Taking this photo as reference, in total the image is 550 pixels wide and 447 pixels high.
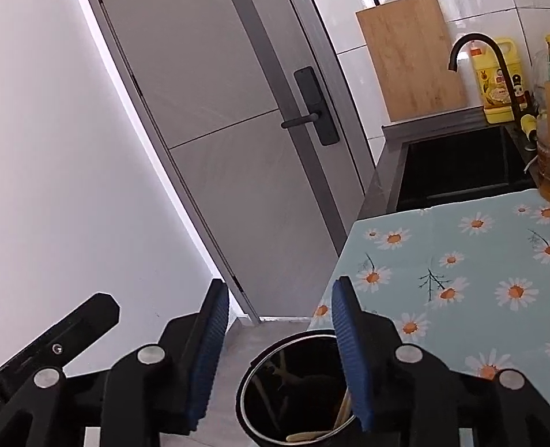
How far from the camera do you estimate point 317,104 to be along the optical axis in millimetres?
1143

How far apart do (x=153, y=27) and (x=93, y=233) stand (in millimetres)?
875

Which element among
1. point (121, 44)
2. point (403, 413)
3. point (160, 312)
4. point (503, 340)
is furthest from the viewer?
point (160, 312)

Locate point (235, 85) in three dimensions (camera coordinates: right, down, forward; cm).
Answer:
(-14.8, -51.3, 124.6)

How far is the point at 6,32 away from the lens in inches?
37.73

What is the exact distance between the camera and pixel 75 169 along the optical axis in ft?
4.15

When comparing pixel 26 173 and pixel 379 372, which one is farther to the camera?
pixel 26 173

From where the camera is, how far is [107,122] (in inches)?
55.31

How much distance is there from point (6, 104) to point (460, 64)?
5.172ft

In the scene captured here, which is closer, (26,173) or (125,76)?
(26,173)

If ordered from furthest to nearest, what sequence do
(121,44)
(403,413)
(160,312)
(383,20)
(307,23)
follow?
(160,312) > (121,44) > (307,23) > (383,20) > (403,413)

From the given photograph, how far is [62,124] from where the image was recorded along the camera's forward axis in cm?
121.5

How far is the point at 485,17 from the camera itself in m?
0.76

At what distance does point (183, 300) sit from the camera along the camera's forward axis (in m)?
1.67

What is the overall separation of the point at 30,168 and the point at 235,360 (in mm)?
1341

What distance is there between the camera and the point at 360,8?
0.90m

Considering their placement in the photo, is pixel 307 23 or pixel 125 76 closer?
pixel 307 23

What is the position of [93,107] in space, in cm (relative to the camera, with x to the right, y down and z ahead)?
(-79.4, -49.4, 134.3)

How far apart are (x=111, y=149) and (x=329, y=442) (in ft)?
4.95

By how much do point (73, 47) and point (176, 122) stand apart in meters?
0.61

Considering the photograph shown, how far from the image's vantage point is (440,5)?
2.618 ft

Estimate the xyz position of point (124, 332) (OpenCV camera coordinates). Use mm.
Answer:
(-636, 470, 1366)

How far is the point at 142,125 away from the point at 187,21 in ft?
1.81
